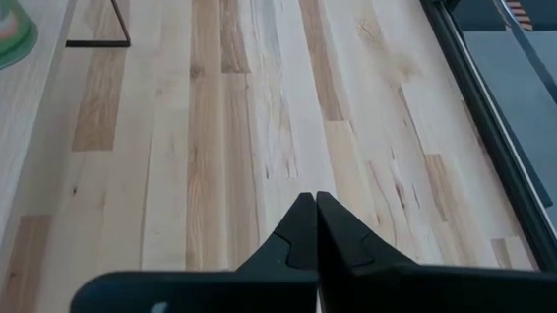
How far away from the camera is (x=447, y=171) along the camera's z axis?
421 mm

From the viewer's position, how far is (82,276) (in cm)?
31.7

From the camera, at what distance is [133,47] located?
457mm

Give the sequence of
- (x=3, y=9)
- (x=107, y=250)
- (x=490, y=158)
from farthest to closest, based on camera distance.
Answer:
(x=490, y=158) → (x=107, y=250) → (x=3, y=9)

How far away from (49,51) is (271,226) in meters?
0.264

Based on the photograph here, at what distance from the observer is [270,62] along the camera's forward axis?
0.473 meters

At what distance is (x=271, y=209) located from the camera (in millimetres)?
371

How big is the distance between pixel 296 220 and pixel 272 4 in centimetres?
52.6

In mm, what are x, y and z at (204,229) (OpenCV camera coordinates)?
(-82, 81, 352)

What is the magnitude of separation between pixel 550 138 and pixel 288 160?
6.230 ft

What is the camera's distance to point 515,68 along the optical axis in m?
1.875

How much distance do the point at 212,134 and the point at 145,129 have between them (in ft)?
0.273

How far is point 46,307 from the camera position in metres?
0.301

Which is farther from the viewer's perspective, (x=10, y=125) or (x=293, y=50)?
(x=293, y=50)

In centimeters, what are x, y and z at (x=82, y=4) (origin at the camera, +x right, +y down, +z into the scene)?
(-30.1, -23.3, 48.3)

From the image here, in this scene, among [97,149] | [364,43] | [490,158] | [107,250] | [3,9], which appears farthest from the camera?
[364,43]

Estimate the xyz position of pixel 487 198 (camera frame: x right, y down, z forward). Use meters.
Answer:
(0.269, 0.054, 0.409)

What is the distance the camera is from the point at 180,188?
37.0 cm

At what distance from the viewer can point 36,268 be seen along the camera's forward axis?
31.6 centimetres

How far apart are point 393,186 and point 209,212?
22.8 centimetres

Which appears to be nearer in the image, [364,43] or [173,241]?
[173,241]

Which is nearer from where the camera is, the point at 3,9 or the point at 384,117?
the point at 3,9

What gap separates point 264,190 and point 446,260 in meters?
0.225
